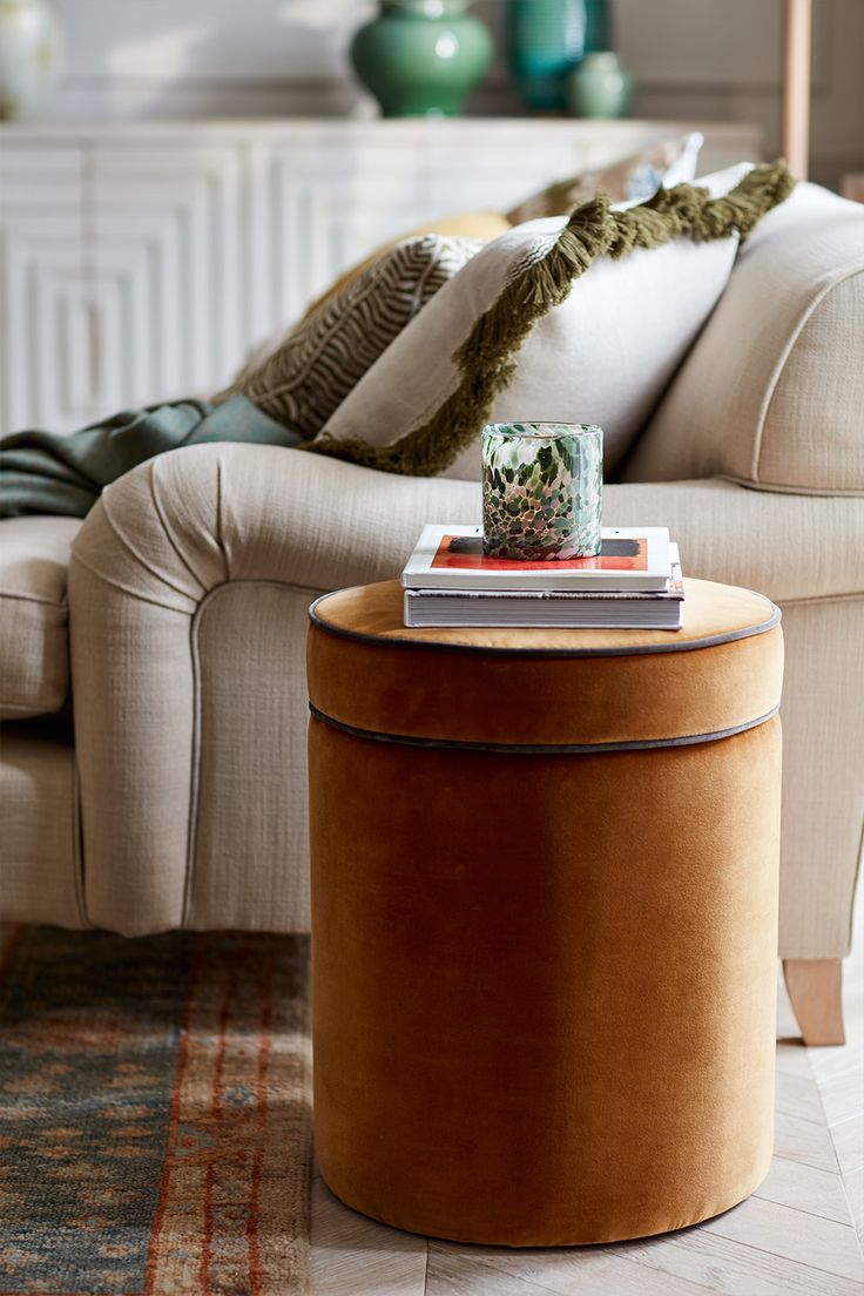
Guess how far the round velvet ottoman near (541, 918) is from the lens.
Roughly 1.72 metres from the viewpoint.
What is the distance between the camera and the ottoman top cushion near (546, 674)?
It's 1.69 metres away.
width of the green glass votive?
It's about 0.09 metres across.
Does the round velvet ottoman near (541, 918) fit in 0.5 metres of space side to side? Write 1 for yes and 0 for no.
1
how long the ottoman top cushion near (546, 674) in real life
About 0.35 metres, I think.
